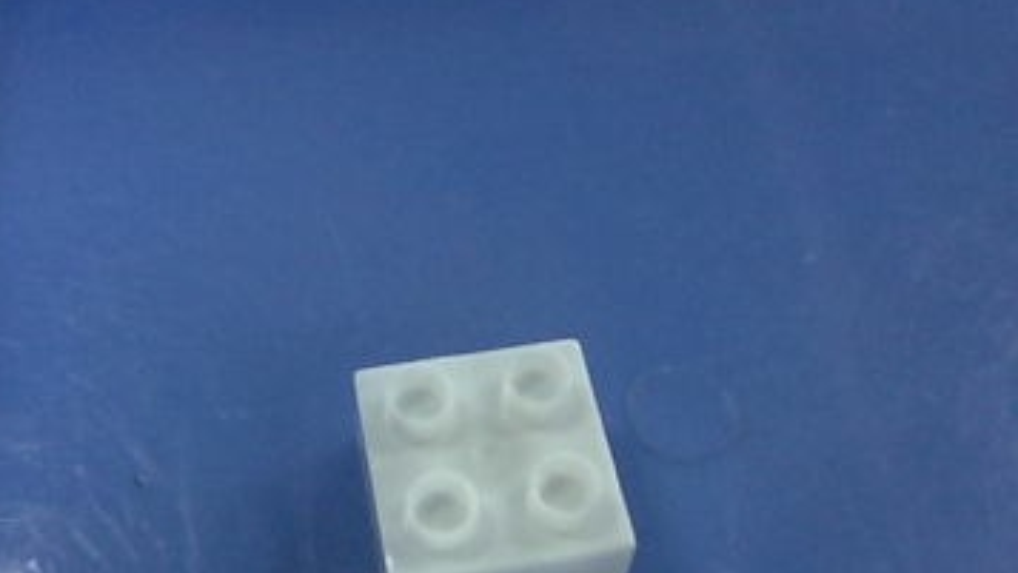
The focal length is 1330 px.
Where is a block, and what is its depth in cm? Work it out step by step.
Position in the image: (489, 460)
Opposite edges: (370, 490), (607, 454)
Size in the image = √((607 − 370)² + (490 − 454)²) = 240 px
Real size ≈ 3.2 cm
Depth = focal length × real size / size in the image = 1330 × 3.2 / 240 = 17.7 cm
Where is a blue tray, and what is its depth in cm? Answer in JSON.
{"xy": [814, 49], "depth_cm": 24.3}
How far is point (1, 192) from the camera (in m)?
0.228
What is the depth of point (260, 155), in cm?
23.1
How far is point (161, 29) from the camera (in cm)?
24.9
